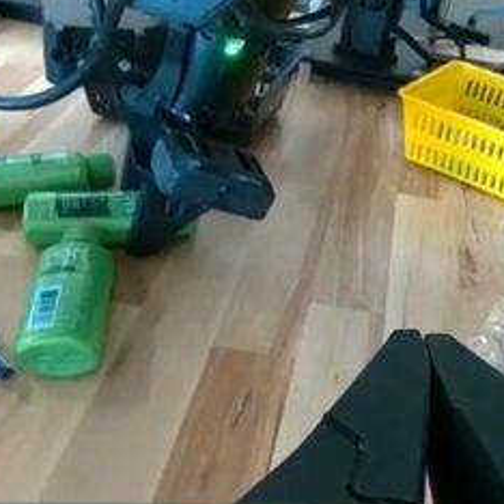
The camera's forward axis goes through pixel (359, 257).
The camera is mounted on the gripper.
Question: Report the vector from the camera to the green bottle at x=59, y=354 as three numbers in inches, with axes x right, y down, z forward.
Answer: (-5.4, 1.8, 12.6)

